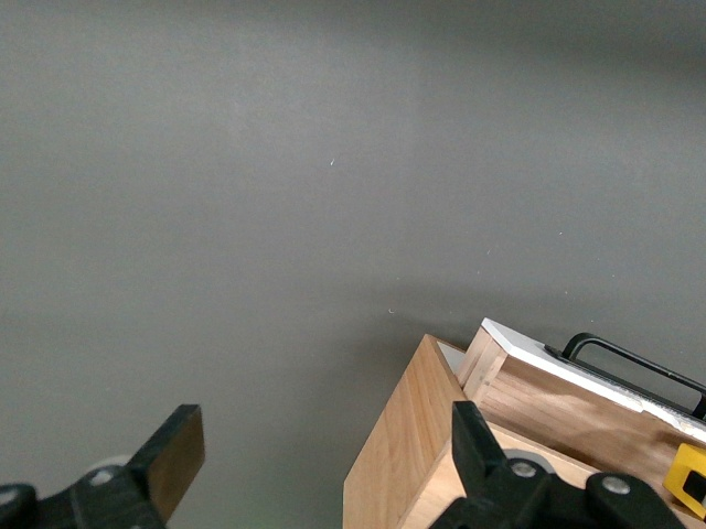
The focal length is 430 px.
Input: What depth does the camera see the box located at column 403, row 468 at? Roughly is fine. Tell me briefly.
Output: 44 cm, roughly.
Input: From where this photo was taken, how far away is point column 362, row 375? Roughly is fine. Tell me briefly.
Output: Maybe 58 cm.
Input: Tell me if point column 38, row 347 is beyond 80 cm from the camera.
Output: no
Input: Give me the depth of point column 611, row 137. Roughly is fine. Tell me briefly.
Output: Its depth is about 52 cm.
